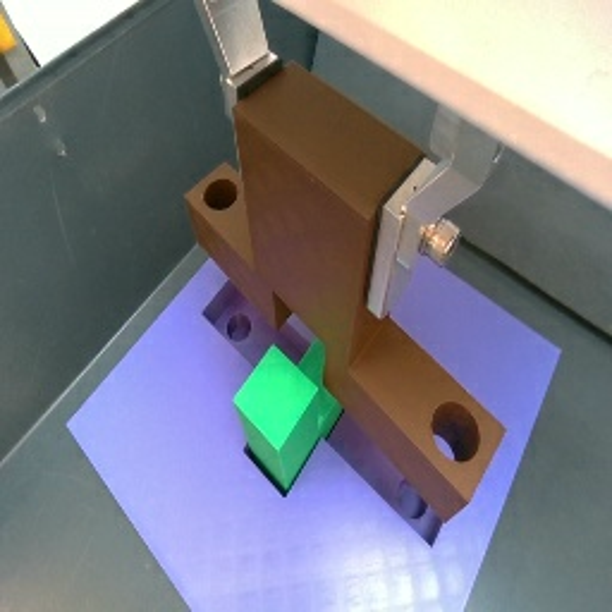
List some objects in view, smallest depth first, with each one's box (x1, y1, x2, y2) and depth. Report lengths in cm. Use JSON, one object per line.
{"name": "green block", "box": [234, 347, 320, 490], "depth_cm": 17.8}
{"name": "green block", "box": [299, 339, 342, 437], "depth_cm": 22.2}
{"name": "purple square board", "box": [69, 261, 559, 612], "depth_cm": 23.0}

